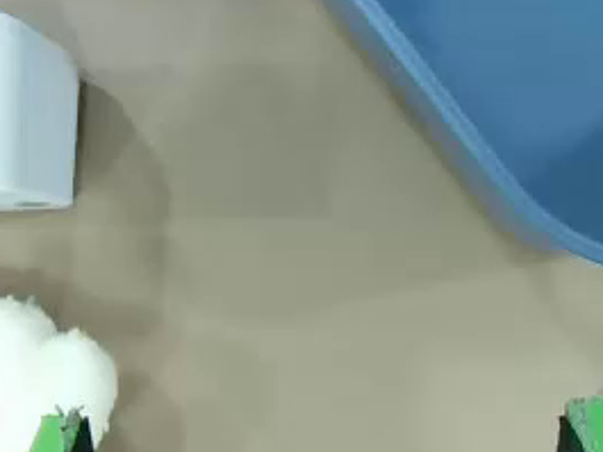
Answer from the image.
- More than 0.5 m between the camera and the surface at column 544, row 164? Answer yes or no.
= no
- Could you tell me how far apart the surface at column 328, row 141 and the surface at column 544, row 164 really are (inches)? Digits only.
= 2.6
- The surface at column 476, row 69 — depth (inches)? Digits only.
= 9.6
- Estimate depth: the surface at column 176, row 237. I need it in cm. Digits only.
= 25.6
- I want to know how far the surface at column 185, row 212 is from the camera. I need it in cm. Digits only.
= 25.6
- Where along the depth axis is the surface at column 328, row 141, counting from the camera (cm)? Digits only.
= 25.2
